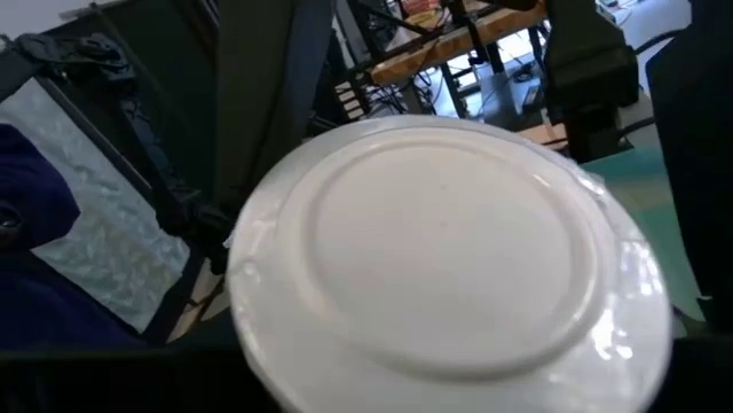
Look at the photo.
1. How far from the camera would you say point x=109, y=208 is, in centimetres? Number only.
215.7
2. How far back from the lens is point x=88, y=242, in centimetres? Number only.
194.5
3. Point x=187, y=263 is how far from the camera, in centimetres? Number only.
249.2
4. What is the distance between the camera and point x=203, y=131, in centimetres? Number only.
286.1
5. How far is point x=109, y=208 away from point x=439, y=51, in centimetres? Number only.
200.7
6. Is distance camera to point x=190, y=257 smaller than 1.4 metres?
nope
